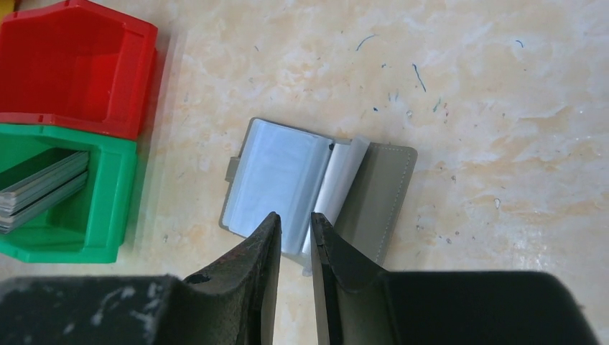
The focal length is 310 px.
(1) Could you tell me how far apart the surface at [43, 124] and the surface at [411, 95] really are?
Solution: 32 cm.
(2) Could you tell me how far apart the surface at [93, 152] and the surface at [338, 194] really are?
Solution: 32 cm.
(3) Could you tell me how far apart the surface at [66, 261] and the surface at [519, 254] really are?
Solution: 36 cm.
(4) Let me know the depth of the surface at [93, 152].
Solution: 36 cm.
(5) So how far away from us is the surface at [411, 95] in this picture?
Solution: 23 cm.
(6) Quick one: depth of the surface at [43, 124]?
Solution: 28 cm.
